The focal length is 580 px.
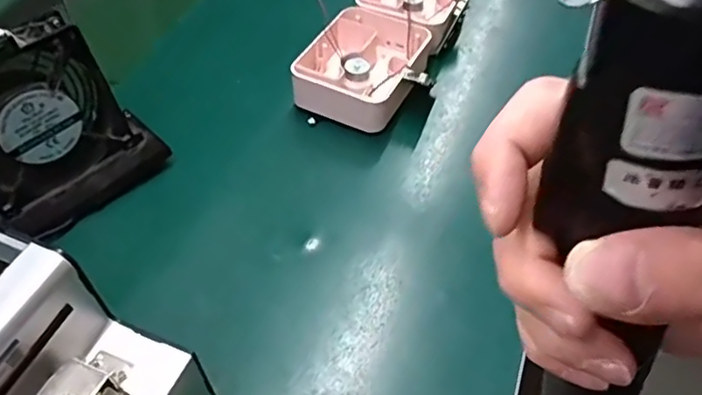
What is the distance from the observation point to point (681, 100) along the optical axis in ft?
0.376

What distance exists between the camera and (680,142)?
121 millimetres

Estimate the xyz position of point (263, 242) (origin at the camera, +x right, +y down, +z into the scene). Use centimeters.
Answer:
(-6.9, 3.6, 45.8)

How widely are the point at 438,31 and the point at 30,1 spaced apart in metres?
0.593

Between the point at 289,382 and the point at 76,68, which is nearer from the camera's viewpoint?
the point at 289,382

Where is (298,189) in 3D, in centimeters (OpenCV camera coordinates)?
(-4.5, -0.7, 50.3)

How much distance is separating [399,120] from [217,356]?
27.3 cm

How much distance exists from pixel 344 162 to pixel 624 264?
398mm

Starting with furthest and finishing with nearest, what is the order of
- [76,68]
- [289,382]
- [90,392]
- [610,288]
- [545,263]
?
[76,68] → [289,382] → [90,392] → [545,263] → [610,288]

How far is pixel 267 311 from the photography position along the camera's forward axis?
41.3cm

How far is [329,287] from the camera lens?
43.6 cm

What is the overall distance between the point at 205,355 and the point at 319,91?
0.253m

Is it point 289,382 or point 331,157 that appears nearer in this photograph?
point 289,382

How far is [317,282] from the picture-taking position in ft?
1.430

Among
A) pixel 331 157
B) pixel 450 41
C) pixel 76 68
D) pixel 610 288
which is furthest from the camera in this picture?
pixel 450 41

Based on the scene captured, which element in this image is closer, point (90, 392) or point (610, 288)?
point (610, 288)

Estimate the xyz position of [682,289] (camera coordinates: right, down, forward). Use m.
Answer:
(0.074, 0.021, 0.128)

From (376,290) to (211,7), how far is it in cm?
42.2

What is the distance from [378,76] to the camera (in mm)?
594

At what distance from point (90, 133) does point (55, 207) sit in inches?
2.60

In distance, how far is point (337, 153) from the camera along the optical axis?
20.77 inches

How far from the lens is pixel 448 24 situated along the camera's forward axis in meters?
0.590

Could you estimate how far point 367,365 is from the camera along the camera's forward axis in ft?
1.313
